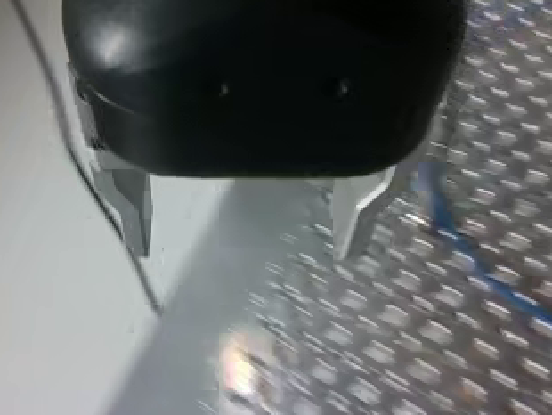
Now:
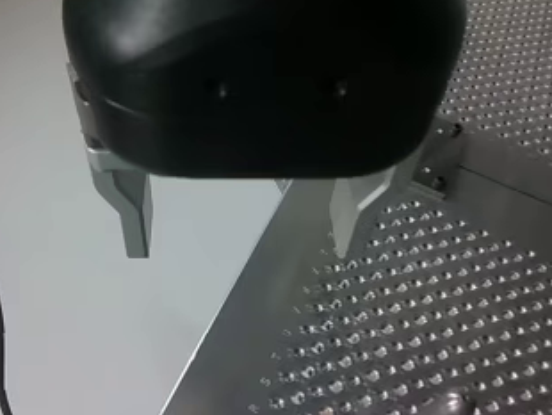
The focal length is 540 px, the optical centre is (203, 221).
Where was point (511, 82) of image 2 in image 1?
out of view
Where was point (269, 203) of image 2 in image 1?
out of view
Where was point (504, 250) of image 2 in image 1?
out of view
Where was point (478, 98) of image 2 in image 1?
out of view
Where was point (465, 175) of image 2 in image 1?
out of view
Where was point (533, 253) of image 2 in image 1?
out of view
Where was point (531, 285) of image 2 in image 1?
out of view
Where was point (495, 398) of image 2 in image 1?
out of view
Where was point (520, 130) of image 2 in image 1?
out of view
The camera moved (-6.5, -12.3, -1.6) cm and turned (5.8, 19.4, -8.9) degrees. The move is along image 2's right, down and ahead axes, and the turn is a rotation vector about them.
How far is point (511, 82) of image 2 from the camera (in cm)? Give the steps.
In image 1: out of view, so can't triangulate
Depth by eye ≈ 59.5 cm
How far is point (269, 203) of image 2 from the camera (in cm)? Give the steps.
In image 1: out of view, so can't triangulate
Depth by eye ≈ 47.4 cm
